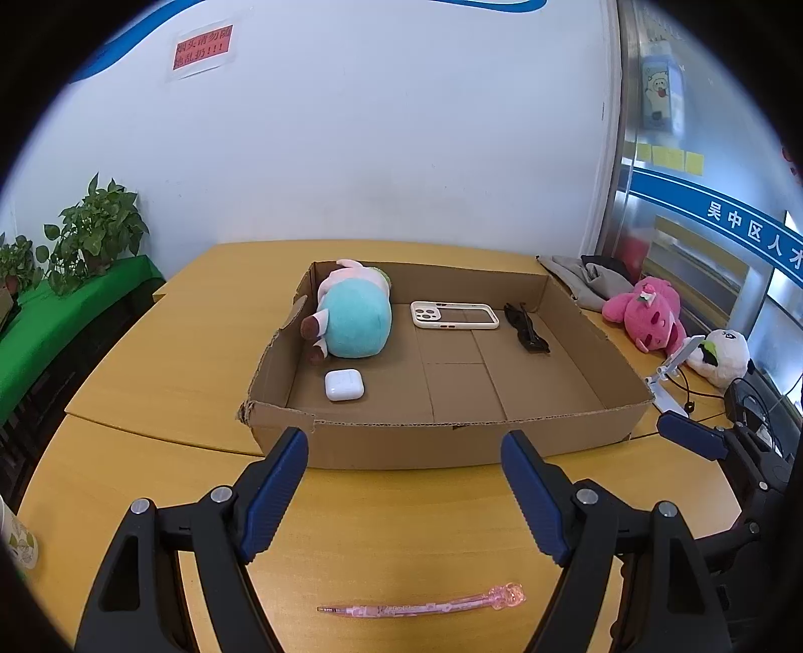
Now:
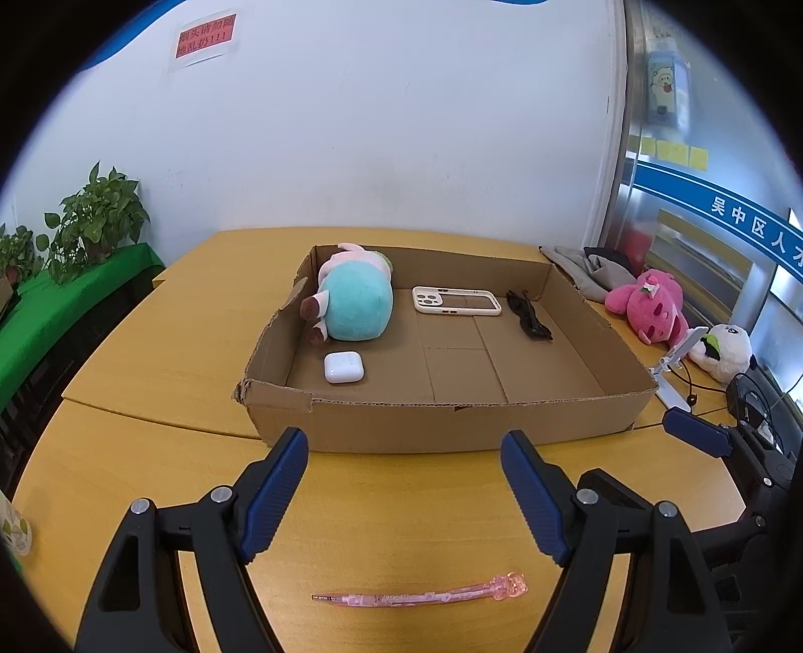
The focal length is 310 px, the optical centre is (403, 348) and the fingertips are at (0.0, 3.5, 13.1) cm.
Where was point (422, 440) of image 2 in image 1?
[422, 457]
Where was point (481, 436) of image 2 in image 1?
[480, 450]
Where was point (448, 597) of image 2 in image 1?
[449, 608]
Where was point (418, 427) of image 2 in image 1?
[418, 445]
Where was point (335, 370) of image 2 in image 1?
[336, 388]
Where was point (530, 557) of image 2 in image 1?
[528, 568]
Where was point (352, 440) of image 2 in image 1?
[353, 458]
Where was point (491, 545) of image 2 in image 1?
[490, 557]
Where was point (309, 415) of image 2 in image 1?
[312, 435]
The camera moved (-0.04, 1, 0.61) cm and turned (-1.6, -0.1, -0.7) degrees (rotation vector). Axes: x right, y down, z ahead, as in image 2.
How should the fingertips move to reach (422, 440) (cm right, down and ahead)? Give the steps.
Same point in image 1: (422, 457)
Lens distortion: small
Without the rotation = (422, 457) rotated by (1.6, 0.1, 0.7) degrees = (421, 448)
Disparity in y = 448 − 440 = 8 px, too small to triangulate
Depth ≈ 25.8 cm
Right of the camera ≈ 1.6 cm
Down from the camera ≈ 7.9 cm
From the fingertips = (right, down, depth) − fingertips = (1.6, 7.9, 25.8) − (0.0, 3.5, 13.1) = (1.6, 4.4, 12.7) cm
Would the fingertips close on that exact spot? no
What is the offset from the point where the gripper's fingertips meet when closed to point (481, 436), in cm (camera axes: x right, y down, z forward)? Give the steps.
Same point in image 1: (480, 450)
Lens distortion: small
Without the rotation = (480, 450) rotated by (1.6, 0.1, 0.7) degrees = (479, 441)
Disparity in y = 441 − 436 = 5 px, too small to triangulate
Depth ≈ 26.2 cm
Right of the camera ≈ 7.0 cm
Down from the camera ≈ 7.9 cm
From the fingertips = (right, down, depth) − fingertips = (7.0, 7.9, 26.2) − (0.0, 3.5, 13.1) = (7.0, 4.4, 13.1) cm
Would the fingertips close on that exact spot? no
